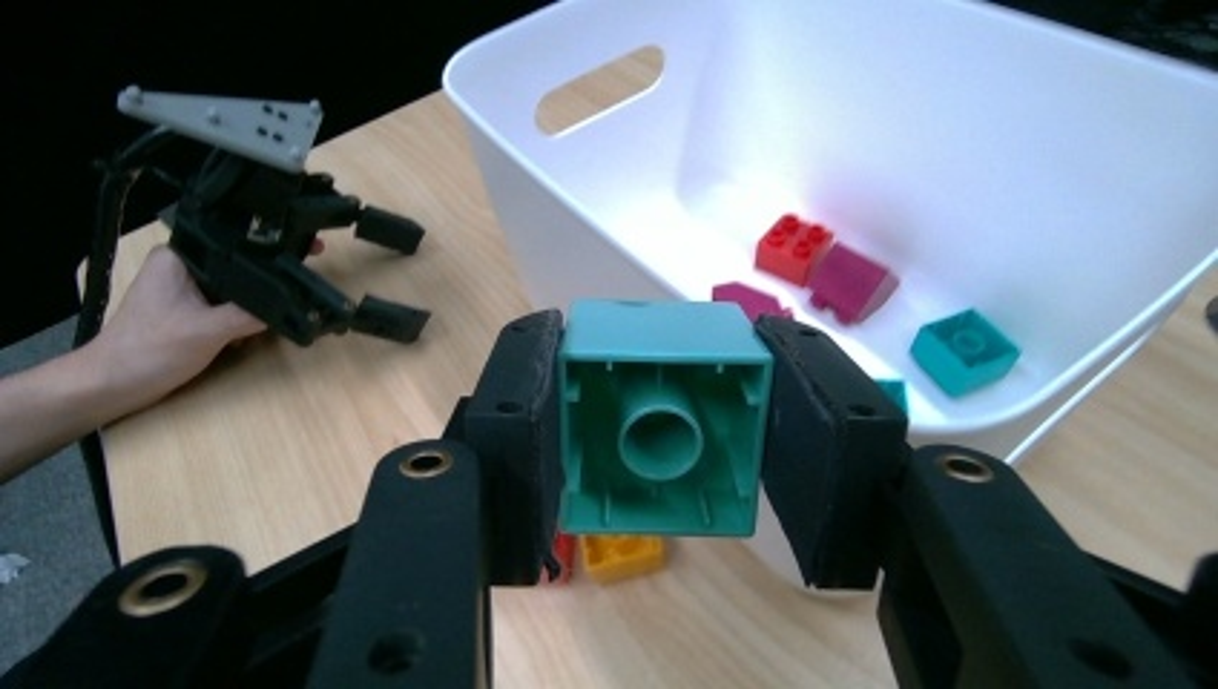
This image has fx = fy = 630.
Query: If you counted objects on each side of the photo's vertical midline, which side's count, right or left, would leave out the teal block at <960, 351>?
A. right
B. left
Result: B
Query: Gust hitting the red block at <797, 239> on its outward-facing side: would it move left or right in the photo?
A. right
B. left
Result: B
